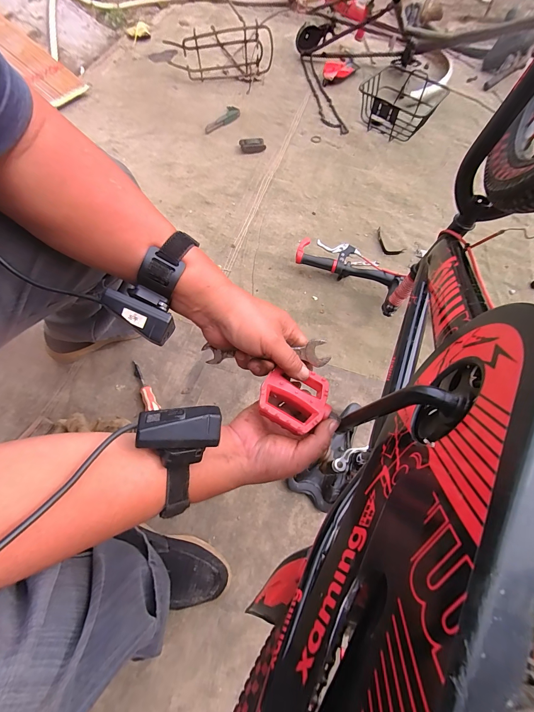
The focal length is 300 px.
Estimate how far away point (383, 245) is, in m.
0.920
